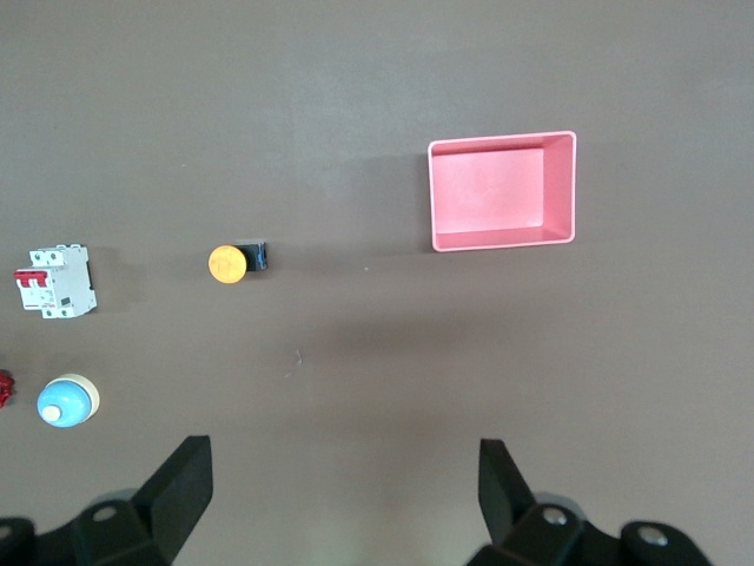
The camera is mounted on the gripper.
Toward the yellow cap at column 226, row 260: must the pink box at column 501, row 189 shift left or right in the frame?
left
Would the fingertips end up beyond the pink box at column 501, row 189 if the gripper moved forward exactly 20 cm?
no
